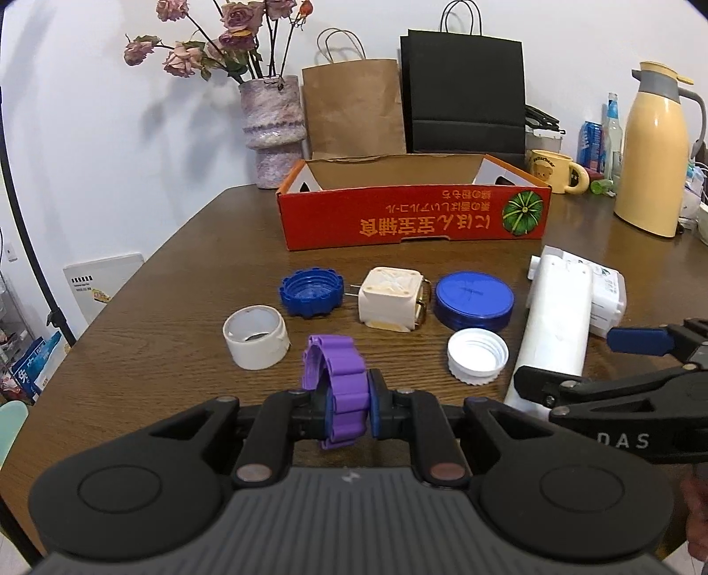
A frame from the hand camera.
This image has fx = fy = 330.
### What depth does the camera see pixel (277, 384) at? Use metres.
0.214

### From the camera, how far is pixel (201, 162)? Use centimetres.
73.3

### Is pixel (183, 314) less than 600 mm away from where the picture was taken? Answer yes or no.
yes

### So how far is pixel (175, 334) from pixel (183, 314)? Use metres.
0.031

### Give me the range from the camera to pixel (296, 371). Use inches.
8.8

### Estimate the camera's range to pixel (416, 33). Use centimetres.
49.6

